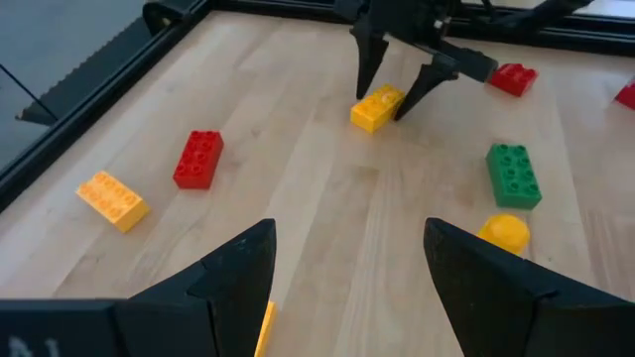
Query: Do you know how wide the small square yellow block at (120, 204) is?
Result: 1.2 inches
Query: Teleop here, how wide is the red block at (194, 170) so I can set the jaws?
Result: 1.4 inches
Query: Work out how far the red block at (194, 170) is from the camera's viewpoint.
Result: 12.6 inches
